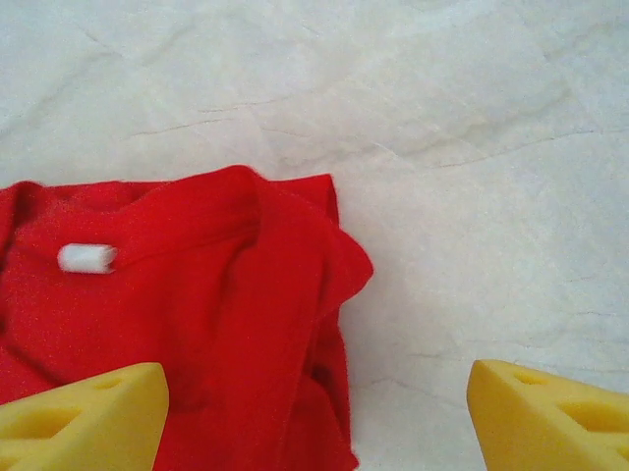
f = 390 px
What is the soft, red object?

It is a piece of red fabric, possibly a garment.

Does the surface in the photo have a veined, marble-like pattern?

Yes, the surface has a veined, marble-like pattern.

What's the along-axis gap between the gripper tips and the shirt at (x=178, y=324) in m? Just the number.

0.051

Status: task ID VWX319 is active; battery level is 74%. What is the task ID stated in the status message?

VWX319

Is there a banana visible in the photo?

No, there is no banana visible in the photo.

need to line the fingers up with the shirt at (x=178, y=324), which way, left or right?

left

